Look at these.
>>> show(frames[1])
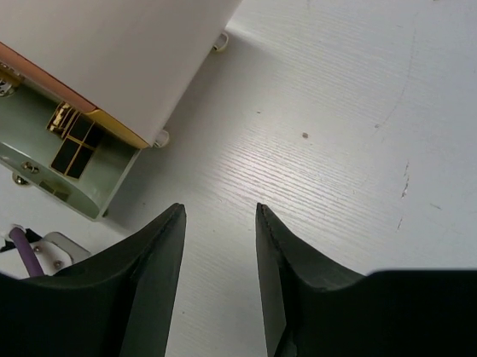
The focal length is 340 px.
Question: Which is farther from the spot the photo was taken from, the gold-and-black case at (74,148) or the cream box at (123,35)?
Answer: gold-and-black case

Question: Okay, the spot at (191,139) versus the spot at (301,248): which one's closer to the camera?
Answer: spot at (301,248)

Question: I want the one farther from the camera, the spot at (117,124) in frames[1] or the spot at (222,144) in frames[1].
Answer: spot at (222,144) in frames[1]

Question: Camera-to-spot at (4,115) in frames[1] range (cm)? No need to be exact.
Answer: 34

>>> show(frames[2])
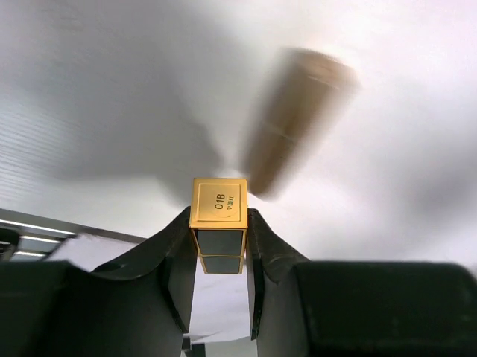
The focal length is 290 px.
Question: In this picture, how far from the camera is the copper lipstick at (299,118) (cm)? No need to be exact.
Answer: 14

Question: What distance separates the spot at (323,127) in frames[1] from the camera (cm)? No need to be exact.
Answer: 35

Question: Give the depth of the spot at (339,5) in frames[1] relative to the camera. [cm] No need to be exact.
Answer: 37

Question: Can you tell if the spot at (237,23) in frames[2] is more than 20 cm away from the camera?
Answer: no

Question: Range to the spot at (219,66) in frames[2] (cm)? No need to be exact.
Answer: 11

